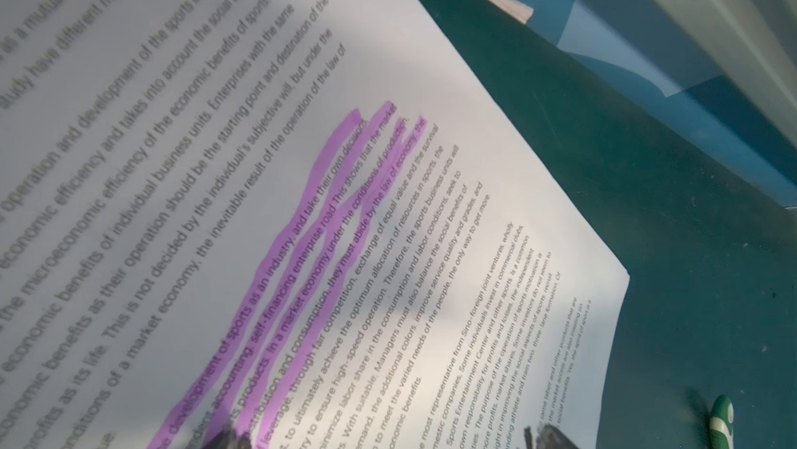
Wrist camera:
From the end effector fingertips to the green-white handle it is thirteen inches.
